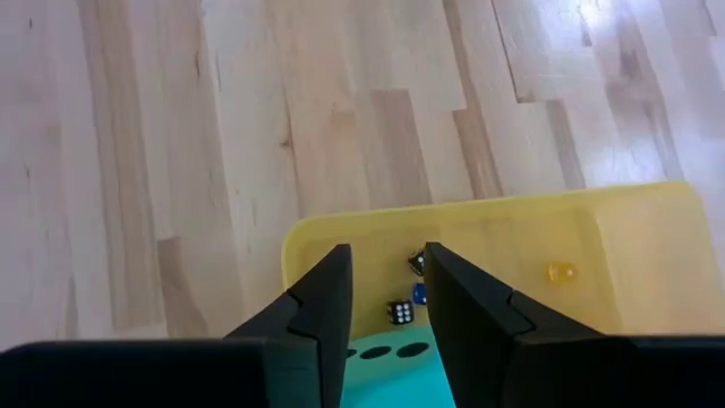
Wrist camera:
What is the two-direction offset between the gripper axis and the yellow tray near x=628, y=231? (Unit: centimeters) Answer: Right: 20.2 centimeters / down: 6.9 centimeters.
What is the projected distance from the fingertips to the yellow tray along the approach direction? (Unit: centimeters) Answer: 16.9 centimeters.
